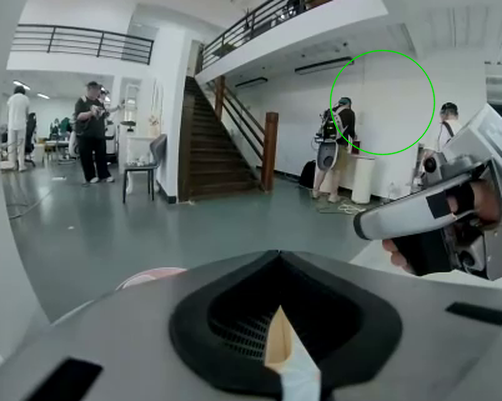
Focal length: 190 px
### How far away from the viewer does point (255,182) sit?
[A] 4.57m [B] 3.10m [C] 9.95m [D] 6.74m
B

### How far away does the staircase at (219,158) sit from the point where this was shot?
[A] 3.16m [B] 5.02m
A

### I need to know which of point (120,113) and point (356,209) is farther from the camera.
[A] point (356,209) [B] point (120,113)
B

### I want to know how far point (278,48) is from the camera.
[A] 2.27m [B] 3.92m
A

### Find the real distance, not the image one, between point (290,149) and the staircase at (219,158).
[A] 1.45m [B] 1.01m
A

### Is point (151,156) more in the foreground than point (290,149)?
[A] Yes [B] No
A

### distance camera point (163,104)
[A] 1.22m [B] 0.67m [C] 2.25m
C

